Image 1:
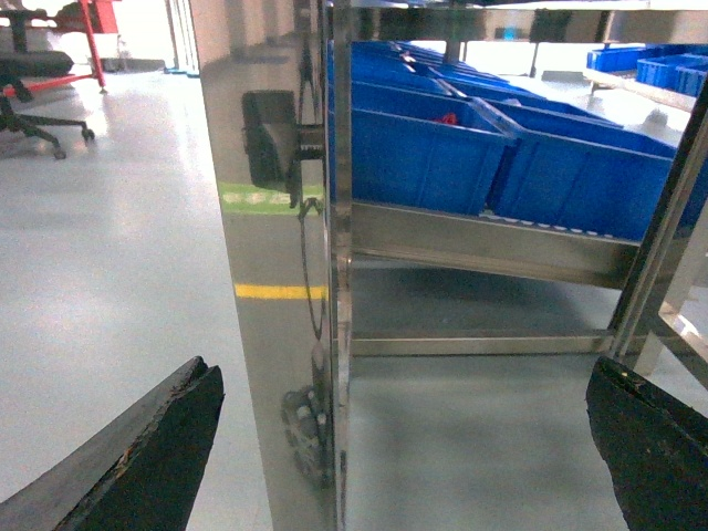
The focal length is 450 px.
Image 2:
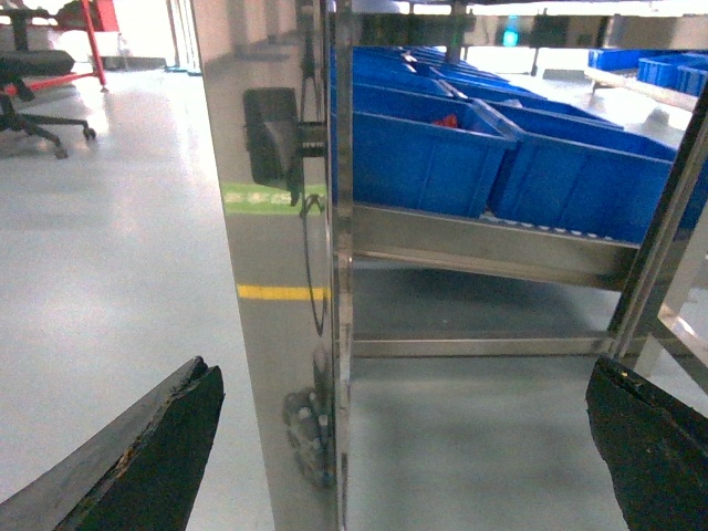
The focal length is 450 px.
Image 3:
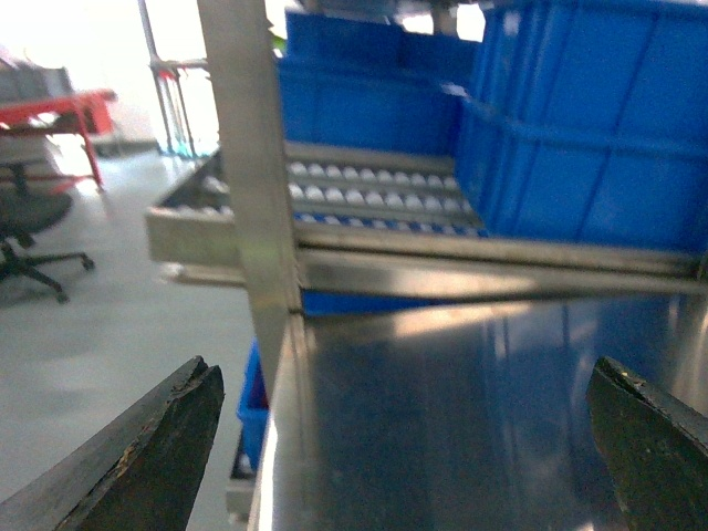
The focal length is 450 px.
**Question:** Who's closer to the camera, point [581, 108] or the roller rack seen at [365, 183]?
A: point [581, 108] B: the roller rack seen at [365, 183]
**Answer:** A: point [581, 108]

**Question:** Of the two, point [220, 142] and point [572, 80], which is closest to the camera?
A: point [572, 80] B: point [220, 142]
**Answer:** B: point [220, 142]

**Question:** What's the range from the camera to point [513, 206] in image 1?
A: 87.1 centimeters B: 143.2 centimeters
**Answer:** A: 87.1 centimeters

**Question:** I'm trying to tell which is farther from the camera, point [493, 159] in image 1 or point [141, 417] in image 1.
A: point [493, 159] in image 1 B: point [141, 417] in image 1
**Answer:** A: point [493, 159] in image 1

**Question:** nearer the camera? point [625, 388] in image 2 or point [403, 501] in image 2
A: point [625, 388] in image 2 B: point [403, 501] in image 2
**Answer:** A: point [625, 388] in image 2

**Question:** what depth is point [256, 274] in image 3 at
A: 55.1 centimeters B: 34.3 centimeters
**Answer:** A: 55.1 centimeters

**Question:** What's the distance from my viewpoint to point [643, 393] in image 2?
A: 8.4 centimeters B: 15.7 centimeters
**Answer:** A: 8.4 centimeters

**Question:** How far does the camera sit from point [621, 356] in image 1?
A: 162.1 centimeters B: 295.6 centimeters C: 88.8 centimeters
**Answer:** C: 88.8 centimeters

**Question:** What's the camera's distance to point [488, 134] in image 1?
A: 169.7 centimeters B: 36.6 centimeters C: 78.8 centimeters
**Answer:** C: 78.8 centimeters

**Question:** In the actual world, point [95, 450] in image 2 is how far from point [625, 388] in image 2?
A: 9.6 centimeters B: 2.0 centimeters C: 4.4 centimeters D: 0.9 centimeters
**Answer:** A: 9.6 centimeters

